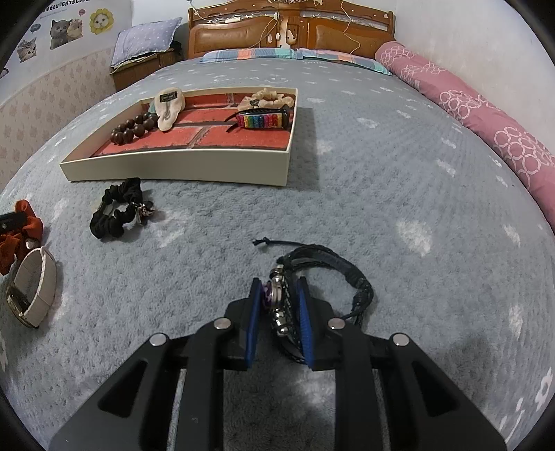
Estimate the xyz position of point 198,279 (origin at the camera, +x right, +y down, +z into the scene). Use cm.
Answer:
(-5.0, 3.2, 12.7)

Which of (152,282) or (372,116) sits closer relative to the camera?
(152,282)

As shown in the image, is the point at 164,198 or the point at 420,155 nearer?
the point at 164,198

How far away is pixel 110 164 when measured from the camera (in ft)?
0.571

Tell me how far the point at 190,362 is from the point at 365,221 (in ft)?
0.492

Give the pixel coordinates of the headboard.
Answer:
[291,31]

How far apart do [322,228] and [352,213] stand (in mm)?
30

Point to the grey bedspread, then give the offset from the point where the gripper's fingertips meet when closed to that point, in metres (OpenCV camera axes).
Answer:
(382, 179), offset (0.104, -0.085, 0.065)

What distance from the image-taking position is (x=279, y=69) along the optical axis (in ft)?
2.243

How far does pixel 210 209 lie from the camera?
0.546 ft

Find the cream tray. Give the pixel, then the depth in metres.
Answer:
(180,168), 0.176 metres

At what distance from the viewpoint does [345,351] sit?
6.1 cm

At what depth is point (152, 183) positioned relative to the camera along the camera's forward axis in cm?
18.9

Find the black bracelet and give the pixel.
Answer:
[323, 263]

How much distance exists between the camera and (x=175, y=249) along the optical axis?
141mm

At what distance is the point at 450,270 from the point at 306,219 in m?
0.125

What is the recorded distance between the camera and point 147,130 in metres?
0.267

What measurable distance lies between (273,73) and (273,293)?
30.39 inches

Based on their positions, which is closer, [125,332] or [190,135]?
[125,332]

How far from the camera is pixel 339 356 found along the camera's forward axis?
6.3 centimetres

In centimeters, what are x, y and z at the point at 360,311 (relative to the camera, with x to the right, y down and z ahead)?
(4.5, 4.6, 10.5)
